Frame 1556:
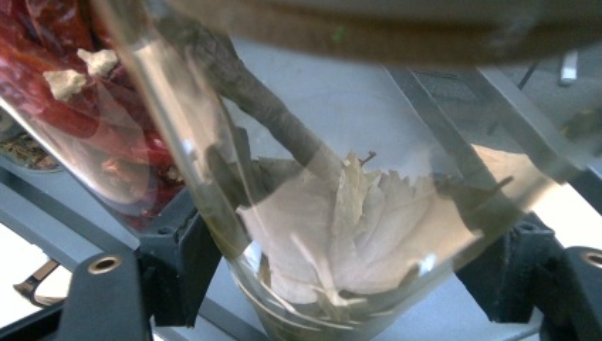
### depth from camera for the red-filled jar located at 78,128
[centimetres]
Depth: 9.5 cm.

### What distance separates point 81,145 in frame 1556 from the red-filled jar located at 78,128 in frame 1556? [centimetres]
Around 0.8 cm, point to point.

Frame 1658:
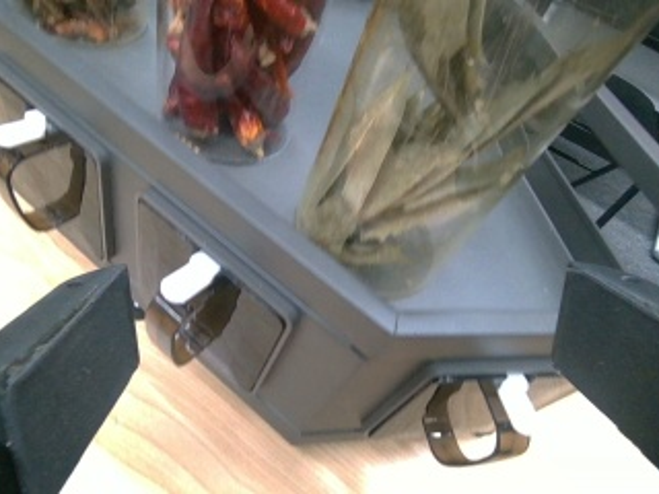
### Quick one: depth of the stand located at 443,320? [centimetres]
It's roughly 15.3 cm from the lens.

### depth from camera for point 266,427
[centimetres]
I'd say 25.9 cm.

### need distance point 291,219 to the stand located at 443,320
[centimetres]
Straight line: 7.4 cm.

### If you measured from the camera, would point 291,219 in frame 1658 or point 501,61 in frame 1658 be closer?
Point 501,61 in frame 1658 is the nearer one.

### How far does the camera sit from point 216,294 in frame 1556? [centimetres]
Somewhere near 14.8 cm.

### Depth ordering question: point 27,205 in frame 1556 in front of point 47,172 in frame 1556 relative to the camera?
yes

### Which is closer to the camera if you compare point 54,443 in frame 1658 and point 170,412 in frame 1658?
Point 54,443 in frame 1658 is closer.

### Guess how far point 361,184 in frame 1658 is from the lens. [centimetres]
That's 15.0 cm.

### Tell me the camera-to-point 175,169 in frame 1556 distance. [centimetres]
10.6 cm, roughly.

